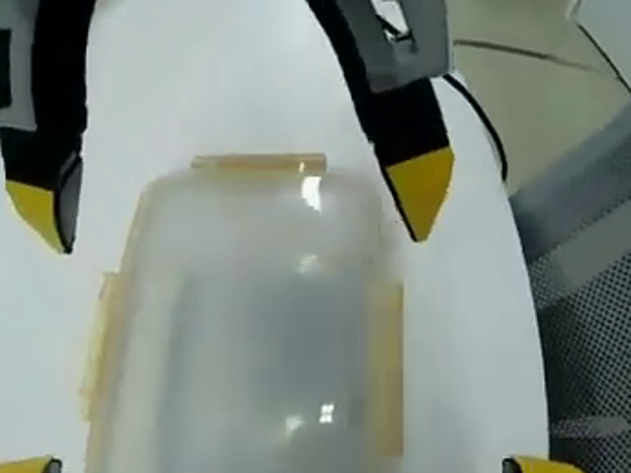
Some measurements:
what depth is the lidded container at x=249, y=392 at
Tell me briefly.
From the viewpoint of this photo, the lidded container at x=249, y=392 is 187mm away.
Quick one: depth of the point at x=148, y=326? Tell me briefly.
The point at x=148, y=326 appears at a camera distance of 206mm.
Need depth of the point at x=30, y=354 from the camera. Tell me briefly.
The range from the camera to the point at x=30, y=354 is 197mm.
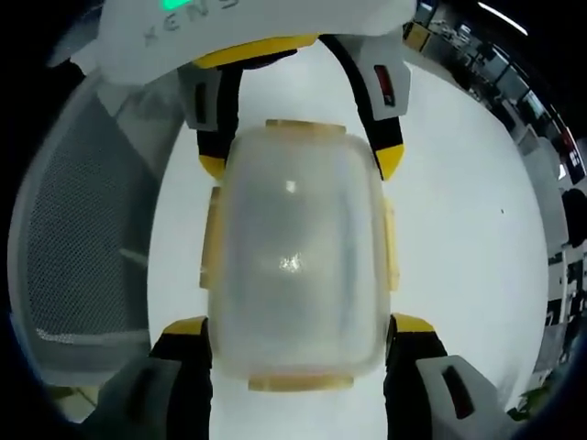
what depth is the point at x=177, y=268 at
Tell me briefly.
From the viewpoint of this photo, the point at x=177, y=268 is 169mm away.
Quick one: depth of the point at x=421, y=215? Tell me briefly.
The point at x=421, y=215 appears at a camera distance of 206mm.
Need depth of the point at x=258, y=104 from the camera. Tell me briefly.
The range from the camera to the point at x=258, y=104 is 236mm.
